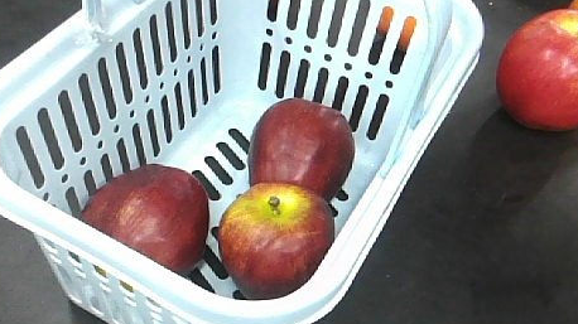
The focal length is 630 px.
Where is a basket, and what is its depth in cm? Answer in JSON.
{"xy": [35, 63], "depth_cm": 32.1}
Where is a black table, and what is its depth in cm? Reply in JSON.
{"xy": [475, 314], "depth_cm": 44.6}
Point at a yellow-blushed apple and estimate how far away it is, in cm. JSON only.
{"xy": [277, 237], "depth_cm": 36.1}
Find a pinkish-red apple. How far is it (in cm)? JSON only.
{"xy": [559, 68], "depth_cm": 49.2}
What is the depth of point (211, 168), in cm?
48.7
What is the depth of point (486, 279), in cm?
46.5
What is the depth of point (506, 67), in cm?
51.8
